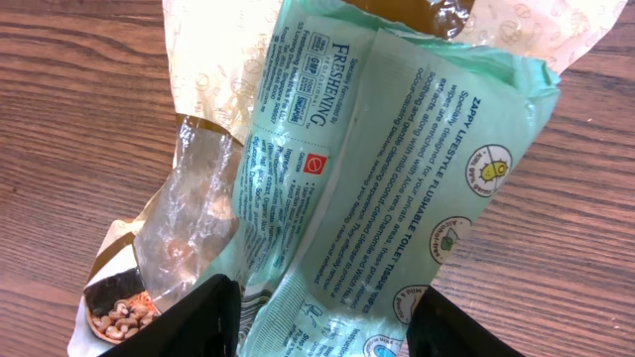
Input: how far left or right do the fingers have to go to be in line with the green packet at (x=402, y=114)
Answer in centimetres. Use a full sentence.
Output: To be in line with the green packet at (x=402, y=114), the fingertips should slide 2.0 cm right.
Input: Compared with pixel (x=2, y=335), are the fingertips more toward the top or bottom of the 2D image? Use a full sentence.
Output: The fingertips are closer to the top edge than pixel (x=2, y=335).
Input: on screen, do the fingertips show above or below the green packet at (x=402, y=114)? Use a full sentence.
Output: In the image, the fingertips are below the green packet at (x=402, y=114).
